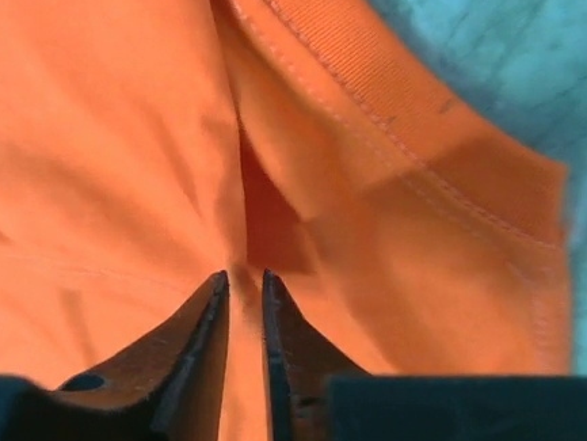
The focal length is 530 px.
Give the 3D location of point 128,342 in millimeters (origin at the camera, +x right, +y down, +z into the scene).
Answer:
(-76, 56, 241)

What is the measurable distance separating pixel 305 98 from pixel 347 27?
22 millimetres

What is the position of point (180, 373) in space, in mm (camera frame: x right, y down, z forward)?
(-17, 23, 80)

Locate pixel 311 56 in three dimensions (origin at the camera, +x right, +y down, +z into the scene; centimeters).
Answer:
(0.5, -4.5, 14.5)

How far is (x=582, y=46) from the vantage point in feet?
0.40

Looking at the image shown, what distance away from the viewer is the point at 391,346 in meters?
0.17

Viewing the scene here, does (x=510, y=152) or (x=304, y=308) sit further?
(x=304, y=308)

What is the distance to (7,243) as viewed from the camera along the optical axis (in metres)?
0.23

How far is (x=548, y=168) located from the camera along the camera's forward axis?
0.14 meters

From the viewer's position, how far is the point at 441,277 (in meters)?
0.16

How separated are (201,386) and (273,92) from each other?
9.6 centimetres

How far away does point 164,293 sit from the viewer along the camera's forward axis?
215mm

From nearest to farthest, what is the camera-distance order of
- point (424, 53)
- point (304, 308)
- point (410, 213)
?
point (424, 53) → point (410, 213) → point (304, 308)

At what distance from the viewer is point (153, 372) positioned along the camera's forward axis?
0.08m

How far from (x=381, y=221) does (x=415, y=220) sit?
10mm

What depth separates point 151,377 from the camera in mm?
77

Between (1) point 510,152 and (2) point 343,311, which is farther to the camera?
(2) point 343,311

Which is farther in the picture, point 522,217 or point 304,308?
point 304,308

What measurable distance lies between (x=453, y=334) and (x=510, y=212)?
4.6 cm

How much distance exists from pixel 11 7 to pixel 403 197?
0.14 meters

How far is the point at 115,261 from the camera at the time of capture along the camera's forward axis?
0.679 feet

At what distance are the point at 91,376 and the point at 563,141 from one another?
0.390ft

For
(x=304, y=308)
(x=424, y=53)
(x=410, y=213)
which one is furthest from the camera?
(x=304, y=308)
